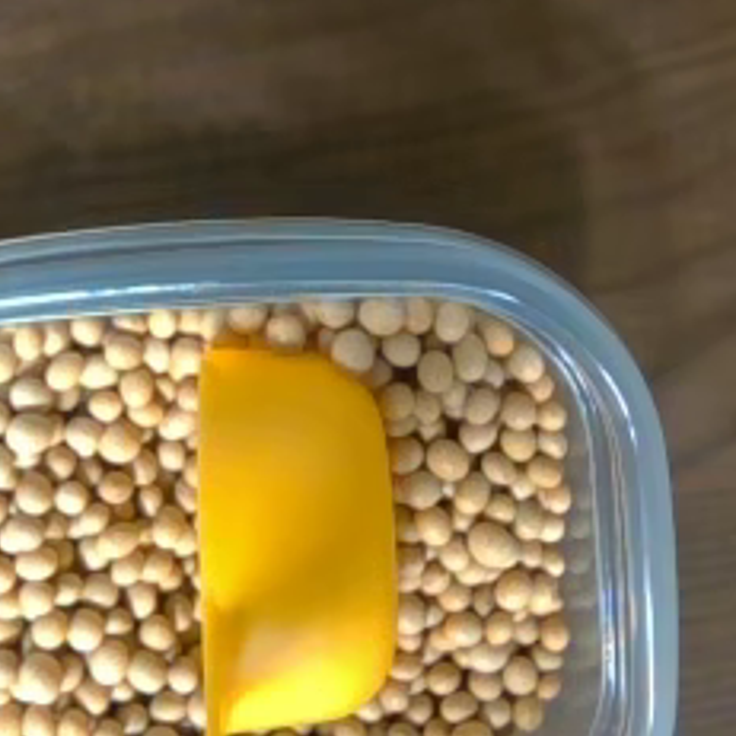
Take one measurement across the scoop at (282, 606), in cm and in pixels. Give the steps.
Real span ≈ 3.1 cm
Endpoints: (204, 609), (392, 602)
Span in pixels = √((392 - 204)² + (609 - 602)²) = 188 px
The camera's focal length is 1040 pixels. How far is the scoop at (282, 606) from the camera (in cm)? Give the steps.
Distance from the camera = focal length · real span / span in pixels = 1040 · 3.1 / 188 = 17.1 cm
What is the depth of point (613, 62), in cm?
22.3
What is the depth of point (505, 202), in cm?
22.8
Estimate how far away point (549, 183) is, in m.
0.227
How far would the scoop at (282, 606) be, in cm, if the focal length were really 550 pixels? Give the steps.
Distance from the camera = focal length · real span / span in pixels = 550 · 3.1 / 188 = 9.1 cm
